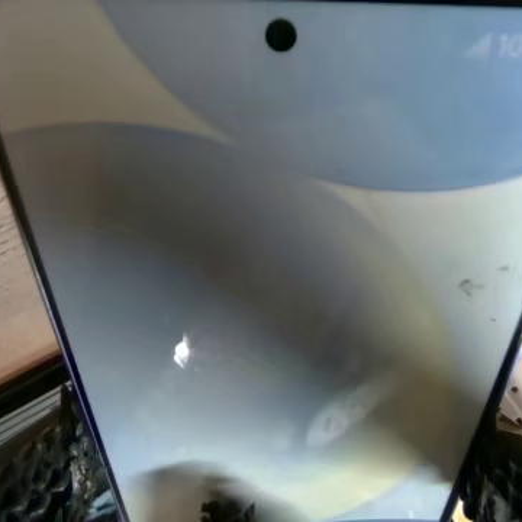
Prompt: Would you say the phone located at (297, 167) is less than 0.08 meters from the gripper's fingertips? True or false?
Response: True

